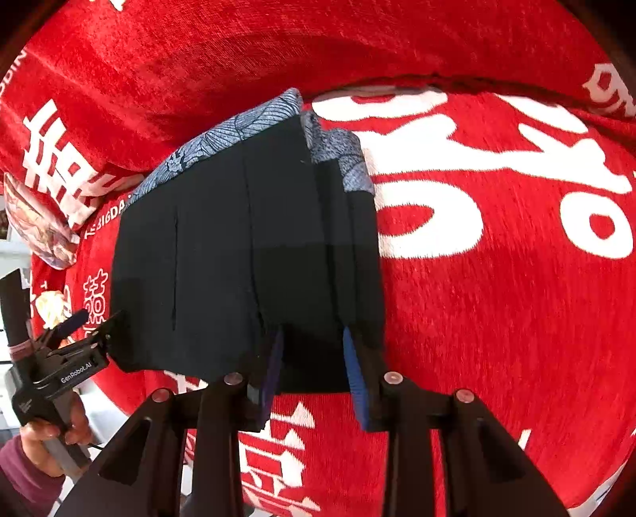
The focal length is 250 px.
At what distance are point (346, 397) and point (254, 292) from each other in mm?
99

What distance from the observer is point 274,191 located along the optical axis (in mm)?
133

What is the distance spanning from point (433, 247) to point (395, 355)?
77 millimetres

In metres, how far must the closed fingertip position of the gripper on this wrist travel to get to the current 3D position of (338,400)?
0.066

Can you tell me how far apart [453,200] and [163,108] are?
11.53 inches

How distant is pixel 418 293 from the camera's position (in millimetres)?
149

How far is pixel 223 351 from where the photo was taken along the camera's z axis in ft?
0.439

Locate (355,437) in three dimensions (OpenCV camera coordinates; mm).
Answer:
(32, 122, 148)

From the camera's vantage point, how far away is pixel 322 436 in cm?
15.7

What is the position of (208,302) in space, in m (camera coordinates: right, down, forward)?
(-0.064, 0.019, 0.140)

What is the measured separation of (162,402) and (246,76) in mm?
242

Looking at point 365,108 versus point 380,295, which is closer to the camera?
point 380,295

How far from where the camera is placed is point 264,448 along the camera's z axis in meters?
0.175

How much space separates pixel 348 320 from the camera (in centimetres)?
12.2

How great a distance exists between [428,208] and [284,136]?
10.8 centimetres

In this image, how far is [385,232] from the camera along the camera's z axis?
0.165 metres

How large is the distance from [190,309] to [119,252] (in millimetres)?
152

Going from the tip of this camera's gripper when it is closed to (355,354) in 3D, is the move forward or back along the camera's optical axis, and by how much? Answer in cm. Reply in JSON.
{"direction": "back", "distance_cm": 3.7}

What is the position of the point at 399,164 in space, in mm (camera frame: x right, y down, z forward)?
(68, -82, 168)

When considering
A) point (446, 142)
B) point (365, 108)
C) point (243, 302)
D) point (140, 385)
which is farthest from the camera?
point (140, 385)

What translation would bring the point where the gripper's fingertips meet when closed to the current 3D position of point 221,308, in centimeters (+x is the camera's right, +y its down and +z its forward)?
(-5.5, -1.5, 0.7)

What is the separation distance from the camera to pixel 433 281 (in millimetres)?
146

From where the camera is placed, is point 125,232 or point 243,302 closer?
point 243,302

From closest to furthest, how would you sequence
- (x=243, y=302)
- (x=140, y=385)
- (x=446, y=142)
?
(x=243, y=302), (x=446, y=142), (x=140, y=385)

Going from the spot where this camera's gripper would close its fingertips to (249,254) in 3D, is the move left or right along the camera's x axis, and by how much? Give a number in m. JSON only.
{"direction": "left", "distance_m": 0.036}

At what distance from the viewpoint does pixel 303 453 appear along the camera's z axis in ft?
0.528

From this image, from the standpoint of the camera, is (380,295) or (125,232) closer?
(380,295)
